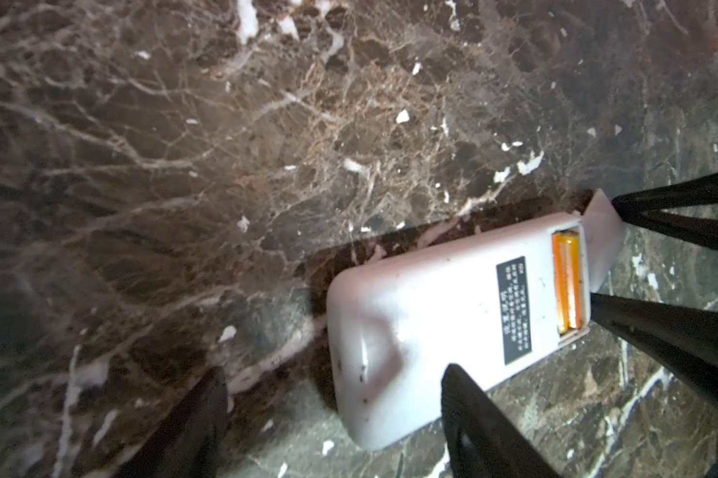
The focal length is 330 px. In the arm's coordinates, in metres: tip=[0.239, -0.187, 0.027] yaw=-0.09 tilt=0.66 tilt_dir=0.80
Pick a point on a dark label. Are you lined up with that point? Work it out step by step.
Dark label: pixel (510, 271)
Spot straight below the gripper: (303, 359)
Gap right in the image ≈ 0.078 m
Gap up in the image ≈ 0.023 m
Image right, in the arm's axes = (cos(yaw), sin(yaw)) = (cos(-0.09), sin(-0.09)) = (0.996, -0.090)
Image up, in the arm's axes = (-sin(yaw), cos(yaw)) = (0.090, 0.996)
Move = gap right · image right + gap up · image up = 0.078 · (0.996, -0.090) + 0.023 · (0.090, 0.996) = (0.080, 0.016) m
Goal = tip + move = (0.239, -0.187) + (0.080, 0.016) = (0.319, -0.171) m
Length of the move = √(0.080² + 0.016²) = 0.082 m
Lined up (within 0.02 m)? 0.082 ≥ 0.02, so no
